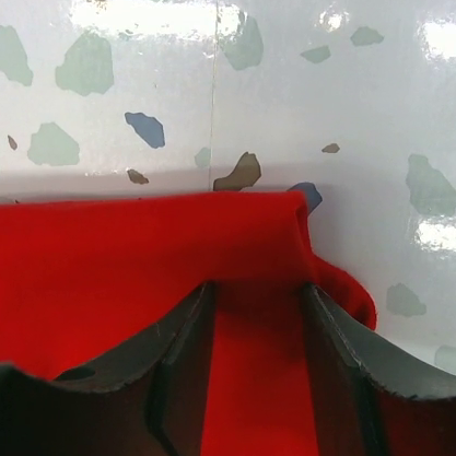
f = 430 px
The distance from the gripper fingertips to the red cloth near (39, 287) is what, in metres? 0.084 m.
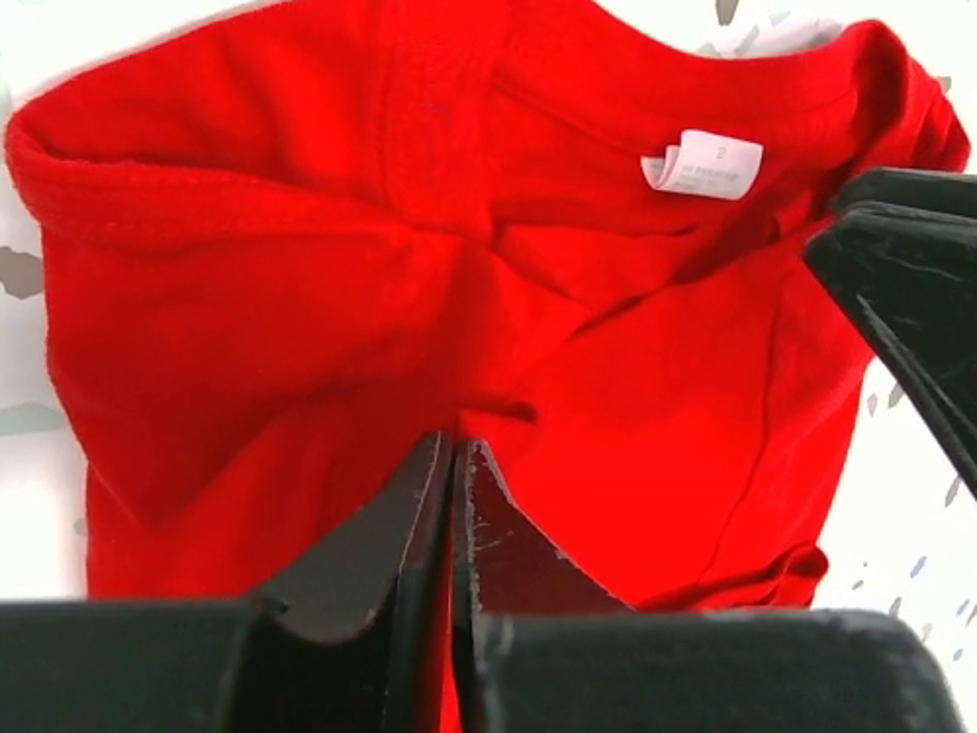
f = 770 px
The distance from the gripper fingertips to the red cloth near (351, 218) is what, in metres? 0.048 m.
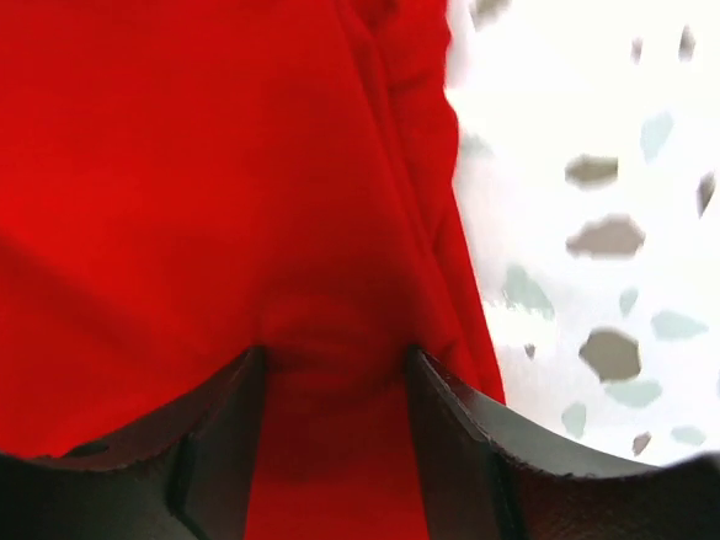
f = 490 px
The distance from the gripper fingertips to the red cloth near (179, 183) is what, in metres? 0.068 m.
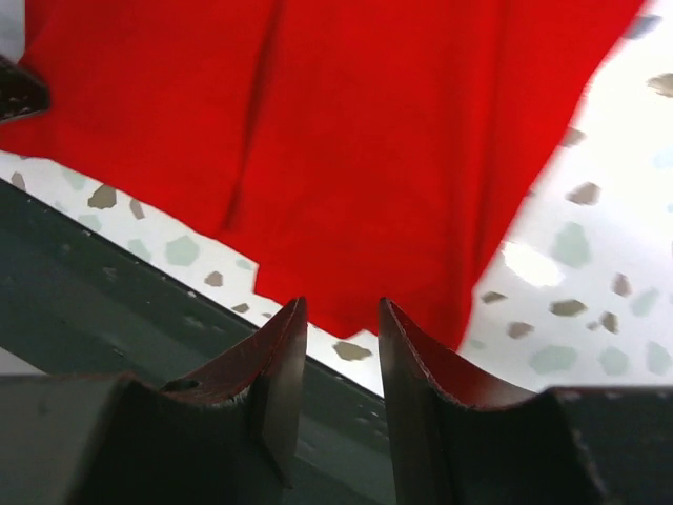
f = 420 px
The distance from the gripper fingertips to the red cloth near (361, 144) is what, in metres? 0.069 m.
